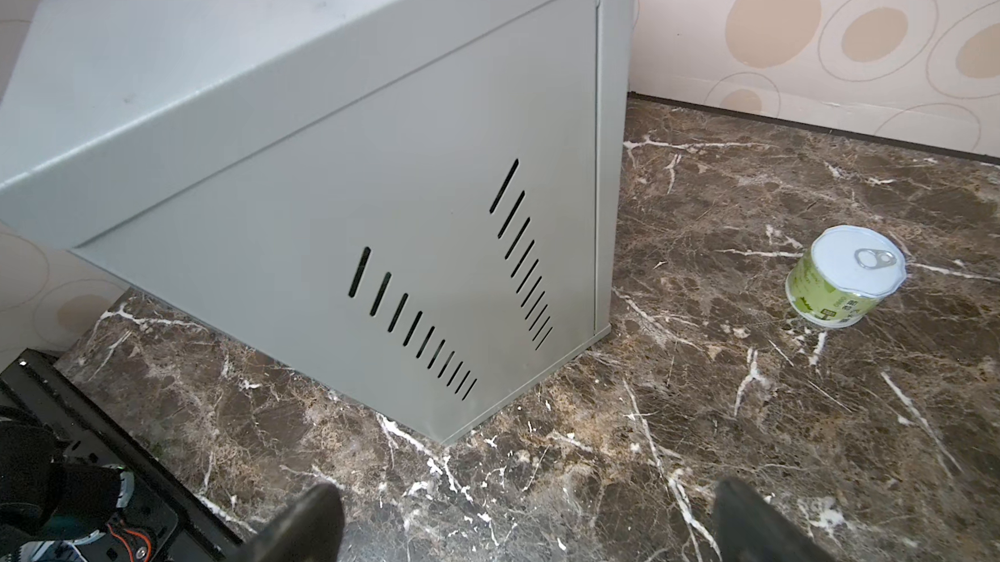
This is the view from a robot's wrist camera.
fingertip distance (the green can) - 39 cm
